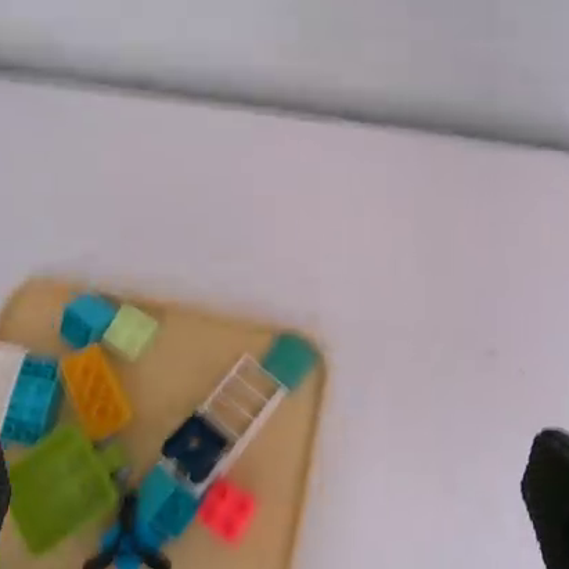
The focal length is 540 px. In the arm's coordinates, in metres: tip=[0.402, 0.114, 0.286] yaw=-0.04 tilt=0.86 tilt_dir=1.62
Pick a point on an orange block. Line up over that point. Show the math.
Orange block: pixel (94, 392)
Going straight down, the gripper lands at: (311, 488)
Offset right in the picture ≈ -0.156 m
Offset up in the picture ≈ 0.065 m
Picture right, in the arm's axes = (cos(yaw), sin(yaw)) = (cos(-0.04), sin(-0.04)) = (0.999, -0.040)
Picture up, in the arm's axes = (-sin(yaw), cos(yaw)) = (0.040, 0.999)
Move = offset right × picture right + offset up × picture up = -0.156 × (0.999, -0.040) + 0.065 × (0.040, 0.999) = (-0.153, 0.071) m
New position = tip + move = (0.402, 0.114) + (-0.153, 0.071) = (0.249, 0.185) m
Length of the move = √((-0.153)² + 0.071²) = 0.169 m
Lined up already (within 0.02 m)? 0.169 ≥ 0.02, so no
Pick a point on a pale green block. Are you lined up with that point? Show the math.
Pale green block: pixel (132, 330)
Going straight down, the gripper lands at: (311, 488)
Offset right in the picture ≈ -0.131 m
Offset up in the picture ≈ 0.111 m
Picture right, in the arm's axes = (cos(yaw), sin(yaw)) = (cos(-0.04), sin(-0.04)) = (0.999, -0.040)
Picture up, in the arm's axes = (-sin(yaw), cos(yaw)) = (0.040, 0.999)
Move = offset right × picture right + offset up × picture up = -0.131 × (0.999, -0.040) + 0.111 × (0.040, 0.999) = (-0.126, 0.116) m
New position = tip + move = (0.402, 0.114) + (-0.126, 0.116) = (0.276, 0.230) m
Length of the move = √((-0.126)² + 0.116²) = 0.171 m
Lined up (within 0.02 m)? 0.171 ≥ 0.02, so no
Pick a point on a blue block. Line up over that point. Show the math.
Blue block: pixel (89, 316)
Going straight down, the gripper lands at: (311, 488)
Offset right in the picture ≈ -0.163 m
Offset up in the picture ≈ 0.122 m
Picture right, in the arm's axes = (cos(yaw), sin(yaw)) = (cos(-0.04), sin(-0.04)) = (0.999, -0.040)
Picture up, in the arm's axes = (-sin(yaw), cos(yaw)) = (0.040, 0.999)
Move = offset right × picture right + offset up × picture up = -0.163 × (0.999, -0.040) + 0.122 × (0.040, 0.999) = (-0.158, 0.128) m
New position = tip + move = (0.402, 0.114) + (-0.158, 0.128) = (0.244, 0.242) m
Length of the move = √((-0.158)² + 0.128²) = 0.203 m
Lined up already (within 0.02 m)? 0.203 ≥ 0.02, so no
